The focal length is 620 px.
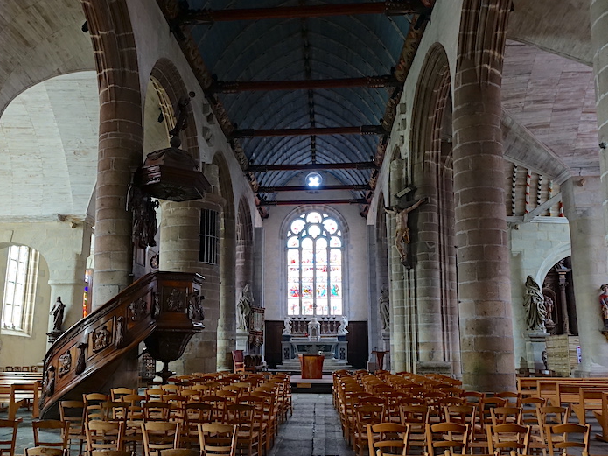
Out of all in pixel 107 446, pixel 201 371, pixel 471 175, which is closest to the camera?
pixel 107 446

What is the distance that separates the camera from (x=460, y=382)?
9.13 m

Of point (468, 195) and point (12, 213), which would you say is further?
point (12, 213)

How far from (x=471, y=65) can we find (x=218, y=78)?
8.24m

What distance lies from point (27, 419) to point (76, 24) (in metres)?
7.00

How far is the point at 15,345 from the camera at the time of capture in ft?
60.4

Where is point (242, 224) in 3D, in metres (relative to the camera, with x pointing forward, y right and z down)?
(24.83, -2.46, -0.14)

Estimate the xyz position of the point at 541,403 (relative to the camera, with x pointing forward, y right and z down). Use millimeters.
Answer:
(6904, 2613, 1943)

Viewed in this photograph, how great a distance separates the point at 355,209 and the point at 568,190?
1636 cm

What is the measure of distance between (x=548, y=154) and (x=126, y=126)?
9.96 meters

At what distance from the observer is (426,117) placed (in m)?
14.0

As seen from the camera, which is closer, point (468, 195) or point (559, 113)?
point (468, 195)

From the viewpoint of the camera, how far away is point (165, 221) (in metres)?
14.2

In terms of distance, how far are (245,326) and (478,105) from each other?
15305 millimetres

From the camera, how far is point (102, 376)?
8.04 metres

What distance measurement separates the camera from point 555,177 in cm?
1544

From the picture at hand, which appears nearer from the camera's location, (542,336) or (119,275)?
(119,275)

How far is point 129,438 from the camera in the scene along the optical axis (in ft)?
16.2

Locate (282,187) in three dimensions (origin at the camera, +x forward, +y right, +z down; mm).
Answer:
(25795, -917, -1664)

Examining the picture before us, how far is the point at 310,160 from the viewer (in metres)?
29.9

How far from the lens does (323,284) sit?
100 feet

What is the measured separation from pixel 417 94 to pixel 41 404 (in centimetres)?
988

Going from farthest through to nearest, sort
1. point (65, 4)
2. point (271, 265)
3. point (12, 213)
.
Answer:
1. point (271, 265)
2. point (12, 213)
3. point (65, 4)
